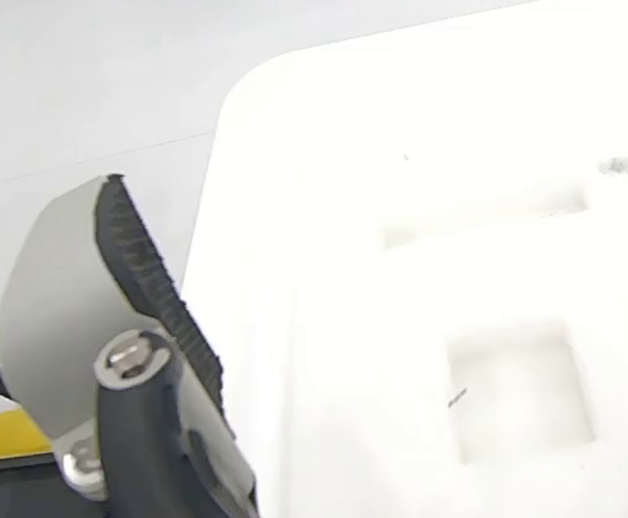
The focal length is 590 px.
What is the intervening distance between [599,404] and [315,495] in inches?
3.91

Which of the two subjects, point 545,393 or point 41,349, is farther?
point 545,393

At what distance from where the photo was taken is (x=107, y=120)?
5.208ft

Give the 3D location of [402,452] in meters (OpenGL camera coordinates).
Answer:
(0.030, -0.066, -0.204)

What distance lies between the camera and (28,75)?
6.013 ft

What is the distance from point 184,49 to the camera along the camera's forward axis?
5.404ft

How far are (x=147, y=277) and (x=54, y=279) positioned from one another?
0.55 inches

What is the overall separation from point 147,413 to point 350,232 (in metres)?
0.178

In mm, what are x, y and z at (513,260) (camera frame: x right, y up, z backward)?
(80, -1, -230)

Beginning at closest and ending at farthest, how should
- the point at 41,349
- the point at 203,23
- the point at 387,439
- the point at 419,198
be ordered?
the point at 41,349, the point at 387,439, the point at 419,198, the point at 203,23

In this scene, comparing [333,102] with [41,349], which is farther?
[333,102]

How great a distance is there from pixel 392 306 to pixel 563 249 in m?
0.073

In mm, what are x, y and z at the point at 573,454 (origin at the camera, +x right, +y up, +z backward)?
(84, -65, -185)

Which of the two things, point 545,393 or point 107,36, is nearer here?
point 545,393

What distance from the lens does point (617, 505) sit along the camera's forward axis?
0.172 metres

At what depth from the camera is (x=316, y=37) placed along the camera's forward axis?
4.845 feet

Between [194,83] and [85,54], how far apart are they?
0.445m

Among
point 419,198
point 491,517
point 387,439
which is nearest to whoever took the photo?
point 491,517

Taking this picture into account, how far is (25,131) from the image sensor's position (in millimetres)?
1683

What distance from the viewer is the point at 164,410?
0.294ft

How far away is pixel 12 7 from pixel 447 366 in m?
2.350

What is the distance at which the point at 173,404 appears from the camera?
0.090 meters

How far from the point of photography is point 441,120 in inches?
10.93
